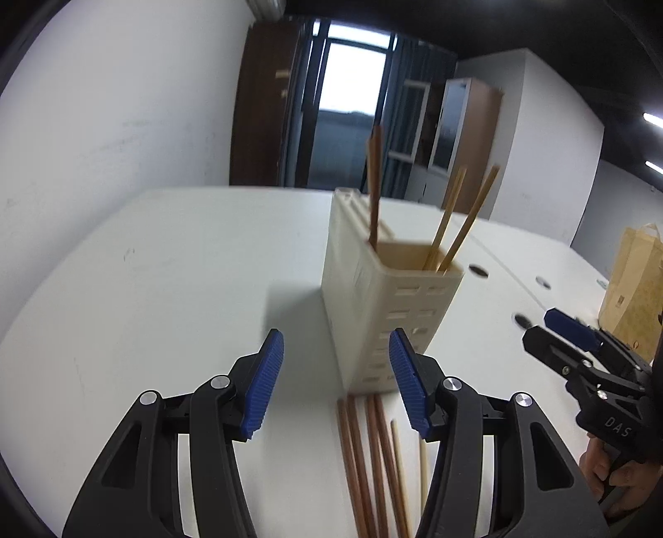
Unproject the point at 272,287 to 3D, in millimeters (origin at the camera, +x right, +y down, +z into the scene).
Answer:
(-100, 18, 396)

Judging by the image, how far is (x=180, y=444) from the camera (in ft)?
0.561

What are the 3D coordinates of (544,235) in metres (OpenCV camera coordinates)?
(2.360, -0.456, 2.139)

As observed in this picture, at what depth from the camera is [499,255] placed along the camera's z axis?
26.88 inches

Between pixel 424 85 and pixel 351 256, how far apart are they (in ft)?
9.912

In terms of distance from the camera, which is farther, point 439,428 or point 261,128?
point 261,128

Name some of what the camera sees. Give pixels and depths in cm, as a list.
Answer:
- table [166, 289]: 34.2 cm

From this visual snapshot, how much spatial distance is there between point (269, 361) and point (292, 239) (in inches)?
18.11

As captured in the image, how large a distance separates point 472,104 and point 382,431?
8.180 ft

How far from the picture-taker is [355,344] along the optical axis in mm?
229

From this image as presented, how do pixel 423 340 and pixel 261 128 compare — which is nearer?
pixel 423 340

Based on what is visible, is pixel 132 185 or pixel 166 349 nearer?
pixel 166 349

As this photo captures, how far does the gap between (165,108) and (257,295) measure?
1045mm

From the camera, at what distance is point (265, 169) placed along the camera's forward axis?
2004 millimetres

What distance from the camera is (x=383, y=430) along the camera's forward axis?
22.3 centimetres

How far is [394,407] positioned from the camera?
0.815 ft

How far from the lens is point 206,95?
109.5cm

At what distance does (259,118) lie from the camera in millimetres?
1740
